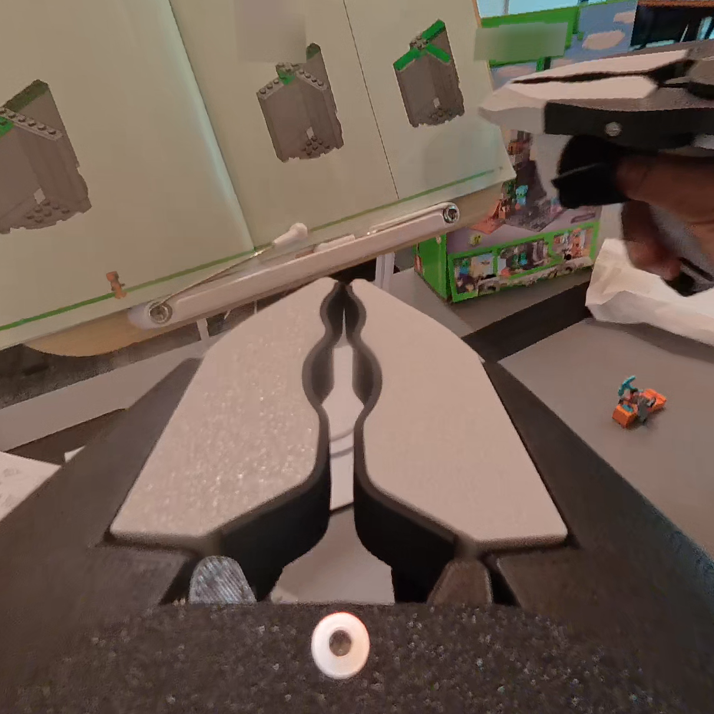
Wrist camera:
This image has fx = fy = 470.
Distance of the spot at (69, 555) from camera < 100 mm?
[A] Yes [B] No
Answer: [A]
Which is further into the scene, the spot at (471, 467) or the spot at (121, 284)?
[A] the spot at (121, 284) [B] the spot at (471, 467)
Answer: [A]
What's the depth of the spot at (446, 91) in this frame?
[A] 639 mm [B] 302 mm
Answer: [B]
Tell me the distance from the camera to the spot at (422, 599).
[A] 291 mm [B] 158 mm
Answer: [A]
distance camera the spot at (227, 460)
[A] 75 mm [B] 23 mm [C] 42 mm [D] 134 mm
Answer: [A]
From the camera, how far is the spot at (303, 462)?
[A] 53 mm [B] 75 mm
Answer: [B]
